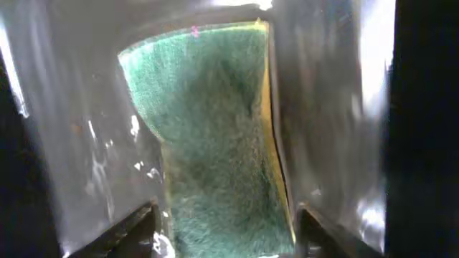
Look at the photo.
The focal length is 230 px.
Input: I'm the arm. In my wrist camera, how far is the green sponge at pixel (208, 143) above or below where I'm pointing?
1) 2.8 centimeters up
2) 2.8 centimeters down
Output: 1
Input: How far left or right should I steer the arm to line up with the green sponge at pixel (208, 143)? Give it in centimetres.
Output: 0.7 centimeters left
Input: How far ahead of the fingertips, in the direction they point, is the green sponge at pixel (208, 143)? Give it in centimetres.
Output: 0.8 centimeters
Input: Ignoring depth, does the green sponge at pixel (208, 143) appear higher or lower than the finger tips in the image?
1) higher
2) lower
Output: 1
